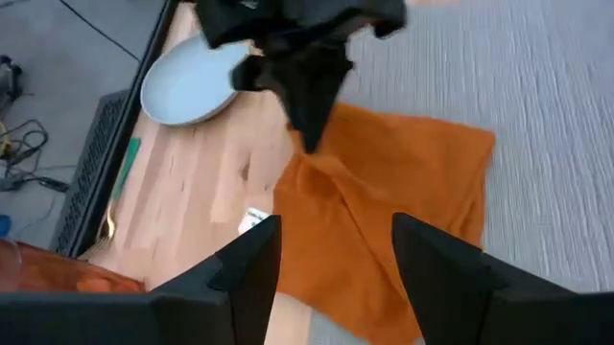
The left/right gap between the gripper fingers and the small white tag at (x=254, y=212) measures 8 centimeters to the left.
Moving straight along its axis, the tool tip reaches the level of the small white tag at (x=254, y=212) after 26 centimeters.
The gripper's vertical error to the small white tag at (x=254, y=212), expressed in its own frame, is 12 centimeters down.
